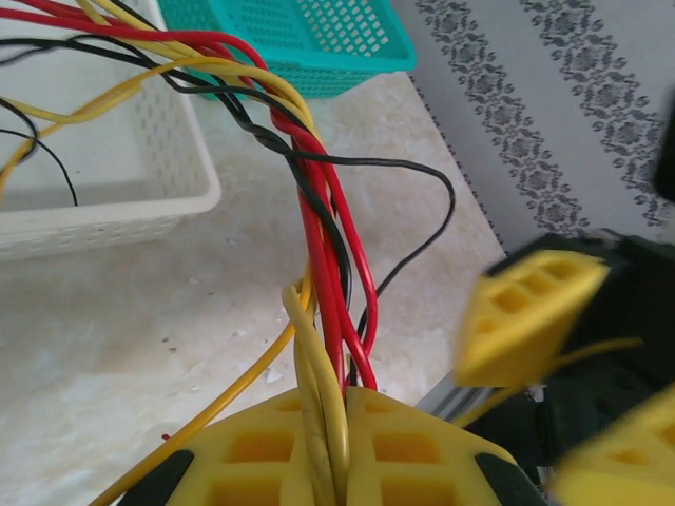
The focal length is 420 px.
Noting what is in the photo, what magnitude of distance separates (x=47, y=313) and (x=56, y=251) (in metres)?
0.04

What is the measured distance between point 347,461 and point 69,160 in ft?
1.04

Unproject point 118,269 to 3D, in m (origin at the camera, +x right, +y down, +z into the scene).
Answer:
(-0.149, 0.009, 0.291)

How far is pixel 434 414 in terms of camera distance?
426 mm

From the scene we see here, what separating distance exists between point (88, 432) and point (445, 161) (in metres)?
0.57

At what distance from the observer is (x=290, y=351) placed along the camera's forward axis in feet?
1.15

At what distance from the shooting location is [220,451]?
6.4cm

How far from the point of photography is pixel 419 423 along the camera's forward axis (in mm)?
74

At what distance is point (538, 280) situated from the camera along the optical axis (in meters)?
0.14

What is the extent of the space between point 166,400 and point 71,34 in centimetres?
29.8

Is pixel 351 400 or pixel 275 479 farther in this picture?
pixel 351 400

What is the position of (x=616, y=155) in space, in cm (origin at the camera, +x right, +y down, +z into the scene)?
(40.3, -14.2, 57.9)

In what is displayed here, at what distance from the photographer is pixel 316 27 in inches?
20.52

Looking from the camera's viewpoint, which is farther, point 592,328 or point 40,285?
point 40,285

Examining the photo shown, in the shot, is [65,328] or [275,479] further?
[65,328]

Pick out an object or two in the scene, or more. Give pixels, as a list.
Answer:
- cables (329, 264)

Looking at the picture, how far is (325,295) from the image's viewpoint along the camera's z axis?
0.281ft

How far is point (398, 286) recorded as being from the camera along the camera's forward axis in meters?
0.47
